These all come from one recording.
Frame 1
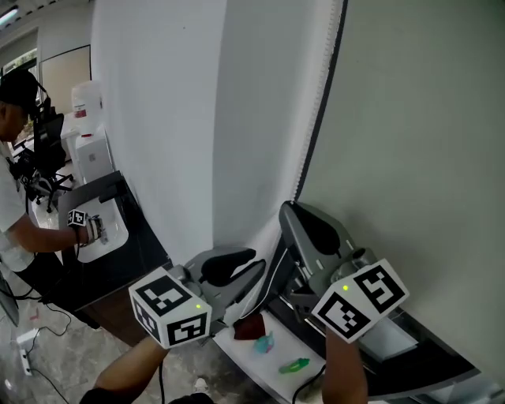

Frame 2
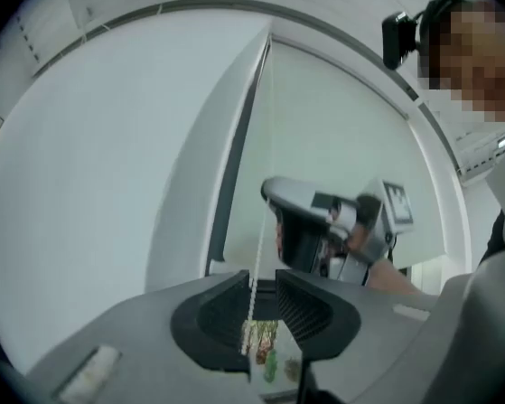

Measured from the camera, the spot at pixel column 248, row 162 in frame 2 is 288 mm away.
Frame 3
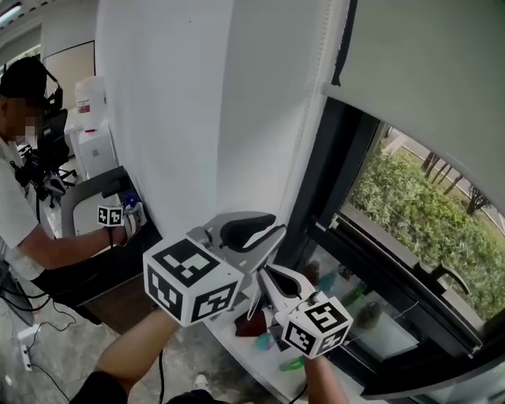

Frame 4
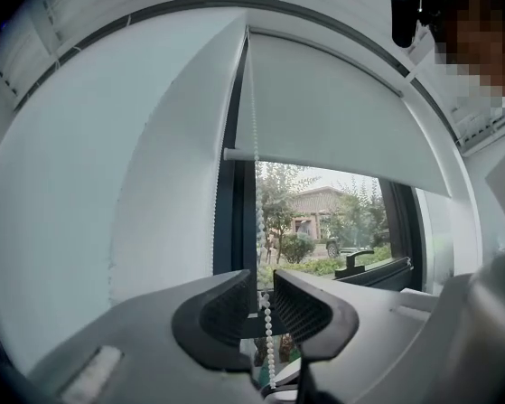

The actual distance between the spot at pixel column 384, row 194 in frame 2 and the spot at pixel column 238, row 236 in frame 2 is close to 227 mm.
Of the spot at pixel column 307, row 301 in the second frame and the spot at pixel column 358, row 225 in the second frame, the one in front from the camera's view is the spot at pixel column 307, row 301 in the second frame.
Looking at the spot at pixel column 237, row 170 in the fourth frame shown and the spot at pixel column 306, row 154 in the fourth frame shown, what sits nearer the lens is the spot at pixel column 306, row 154 in the fourth frame shown.
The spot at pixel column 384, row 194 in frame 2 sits 117 mm from the camera.
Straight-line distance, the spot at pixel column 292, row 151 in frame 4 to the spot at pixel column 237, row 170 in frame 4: 138 mm.
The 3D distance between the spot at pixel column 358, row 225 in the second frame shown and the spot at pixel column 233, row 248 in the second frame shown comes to 195 mm.
